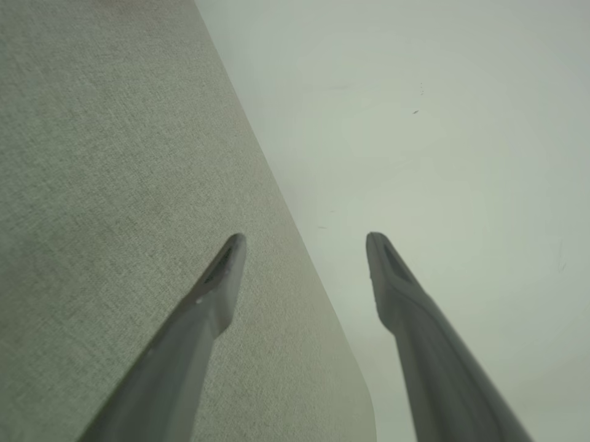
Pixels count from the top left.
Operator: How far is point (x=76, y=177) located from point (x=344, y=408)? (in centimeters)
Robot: 47.3
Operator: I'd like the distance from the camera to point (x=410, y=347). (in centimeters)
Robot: 7.0
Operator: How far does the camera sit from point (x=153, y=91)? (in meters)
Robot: 0.235
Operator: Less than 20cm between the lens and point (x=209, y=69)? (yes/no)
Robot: no
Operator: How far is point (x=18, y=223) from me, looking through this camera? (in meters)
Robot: 0.126
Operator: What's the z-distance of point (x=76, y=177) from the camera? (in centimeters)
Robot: 15.6
